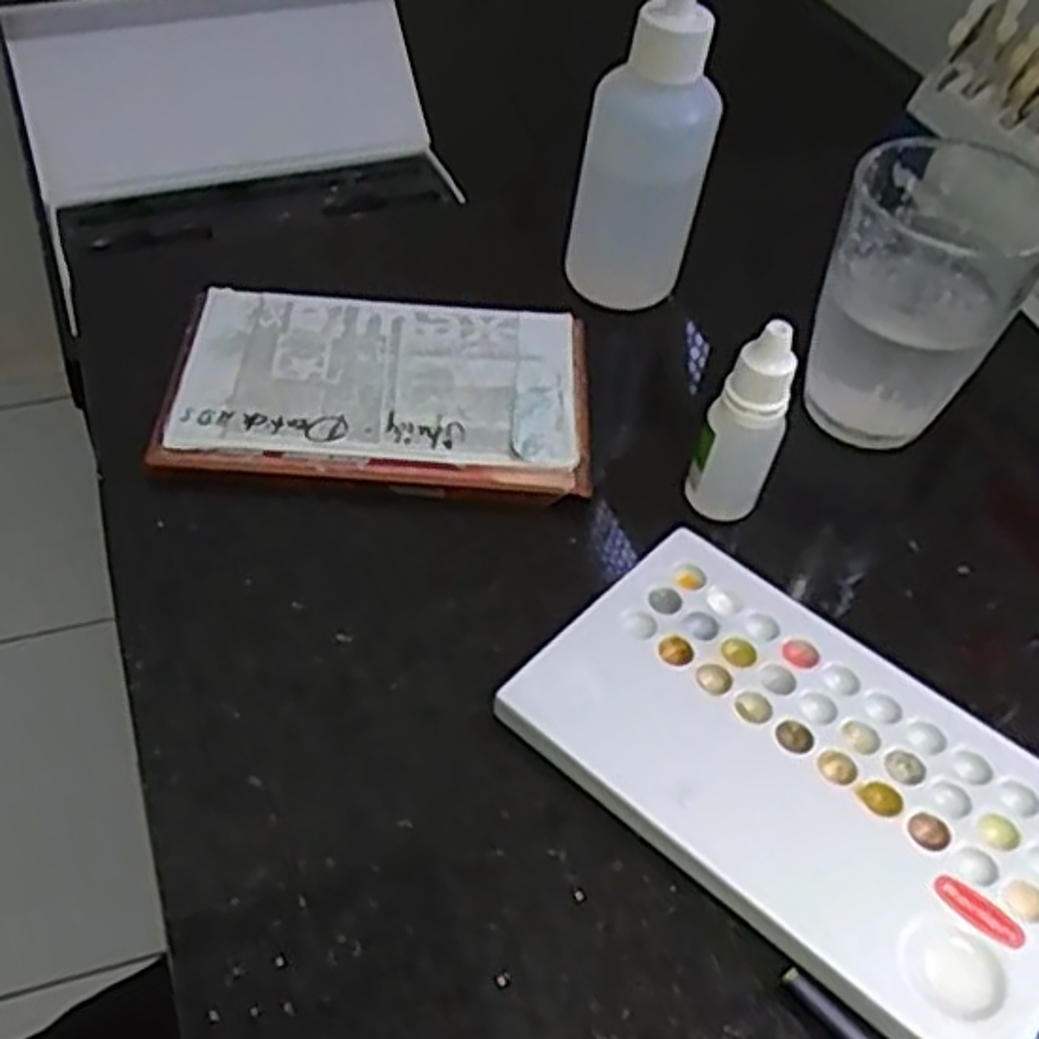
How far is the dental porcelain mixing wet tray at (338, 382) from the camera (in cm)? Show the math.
Opposite edges: (169, 385), (590, 416)
Actual size ≈ 15.6 cm
Size in the image = √((590 - 169)² + (416 - 385)²) = 422 px
Focal length ≈ 1080 px
Depth = focal length × actual size / size in the image = 1080 × 15.6 / 422 = 39.9 cm
